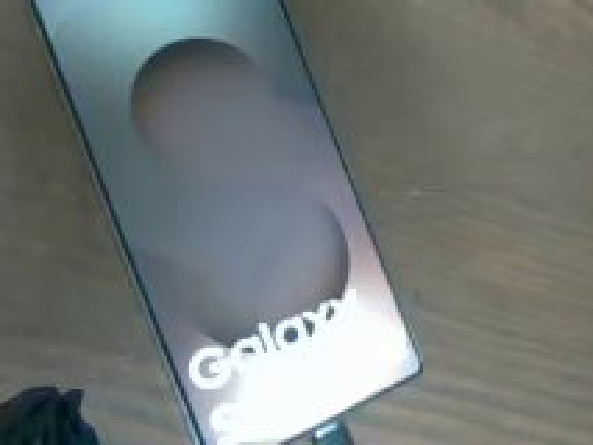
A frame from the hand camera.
Input: depth from camera for the spot at (572,293)
A. 35.0 cm B. 71.3 cm
Output: A.
Input: what's the real distance the spot at (352,179) to the spot at (132,346)
A. 19.1 cm B. 87.1 cm C. 40.8 cm D. 8.9 cm
Output: D.
Input: Taking 20 cm as the threshold, is the spot at (132,346) beyond it from the camera?
A. No B. Yes
Output: B.
Input: How far from the camera would you say the spot at (441,1) is?
A. 34.7 cm B. 21.0 cm C. 7.7 cm D. 12.7 cm
Output: A.
Input: Guess how far the spot at (160,279) is from the lens.
A. 30.3 cm B. 43.7 cm C. 90.7 cm D. 62.9 cm
Output: A.
Input: how far away is the spot at (251,374) from the camera in this shot
A. 21.8 cm B. 30.5 cm C. 11.1 cm D. 15.6 cm
Output: B.
